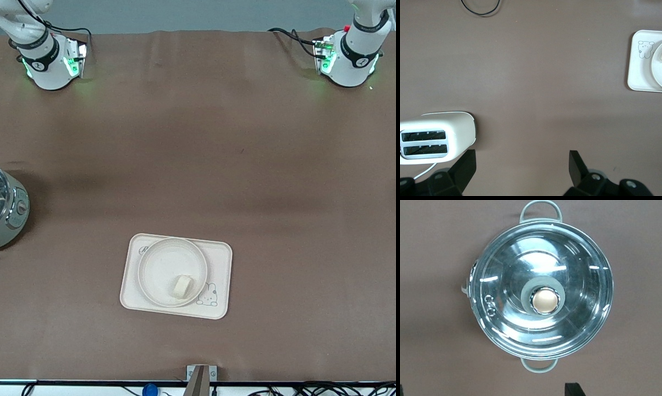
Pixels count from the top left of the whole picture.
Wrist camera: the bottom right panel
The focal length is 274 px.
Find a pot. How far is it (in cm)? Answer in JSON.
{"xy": [542, 296], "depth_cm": 40.9}
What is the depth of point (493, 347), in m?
0.611
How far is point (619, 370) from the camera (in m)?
0.611
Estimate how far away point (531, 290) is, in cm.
42.0
